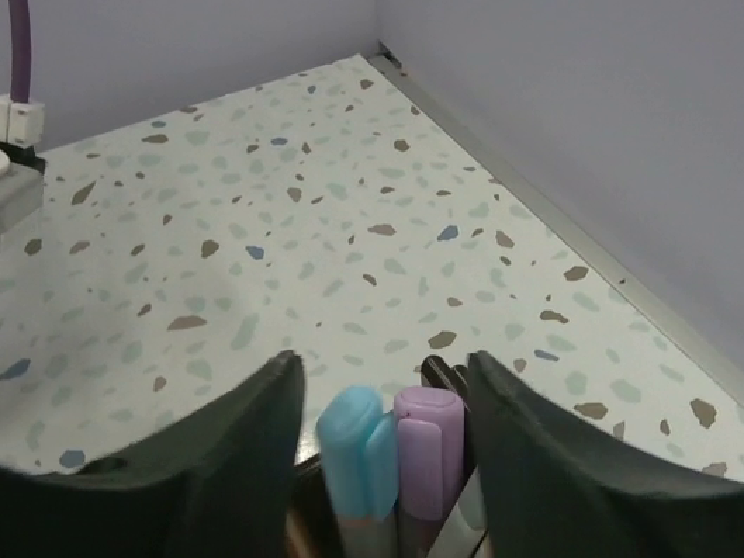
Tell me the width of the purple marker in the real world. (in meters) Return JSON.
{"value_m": 0.020}

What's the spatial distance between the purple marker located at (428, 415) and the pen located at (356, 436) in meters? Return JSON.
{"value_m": 0.031}

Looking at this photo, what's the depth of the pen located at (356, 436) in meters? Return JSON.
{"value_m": 0.155}

